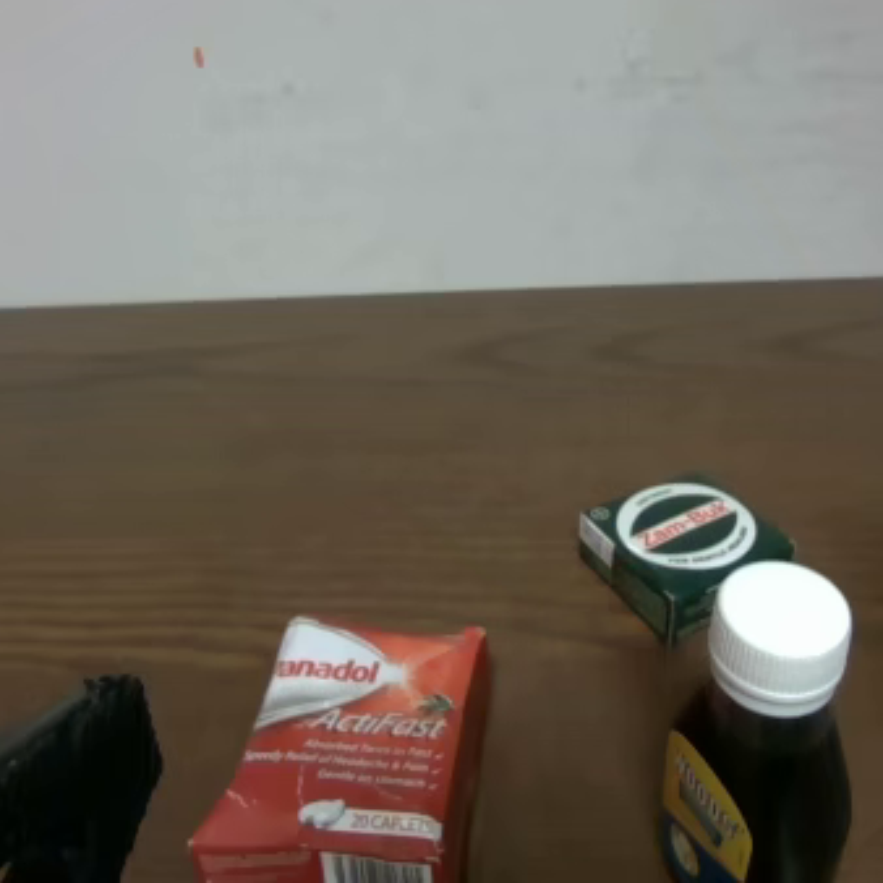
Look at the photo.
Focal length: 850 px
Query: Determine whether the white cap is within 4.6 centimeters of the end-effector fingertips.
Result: no
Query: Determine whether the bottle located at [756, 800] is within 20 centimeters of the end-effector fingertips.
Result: yes
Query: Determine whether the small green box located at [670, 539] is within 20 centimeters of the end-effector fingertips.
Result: no
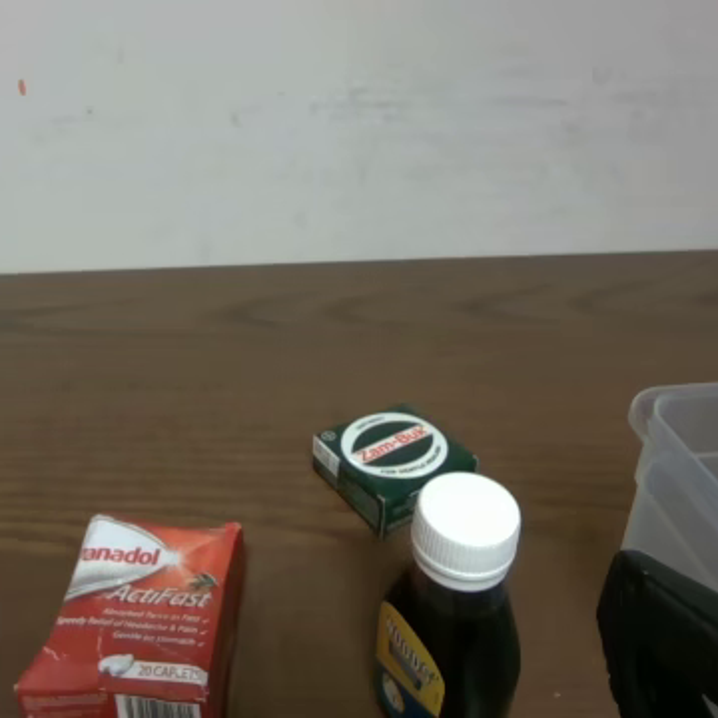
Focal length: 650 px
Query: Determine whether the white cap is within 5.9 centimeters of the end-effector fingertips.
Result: no
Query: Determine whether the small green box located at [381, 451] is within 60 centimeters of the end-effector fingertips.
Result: yes
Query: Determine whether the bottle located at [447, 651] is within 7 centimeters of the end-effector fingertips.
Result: no
